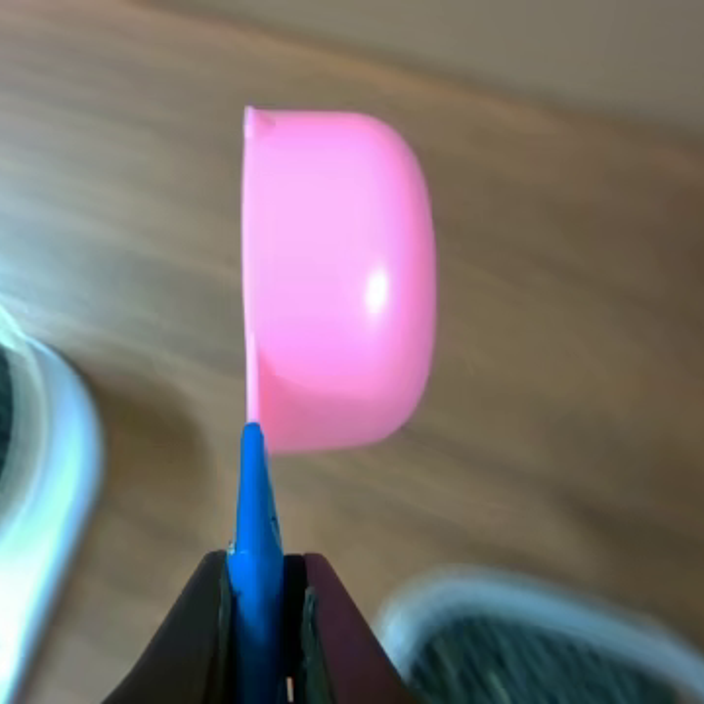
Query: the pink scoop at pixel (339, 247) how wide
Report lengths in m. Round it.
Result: 0.03 m
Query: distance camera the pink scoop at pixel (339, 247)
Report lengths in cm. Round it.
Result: 10 cm
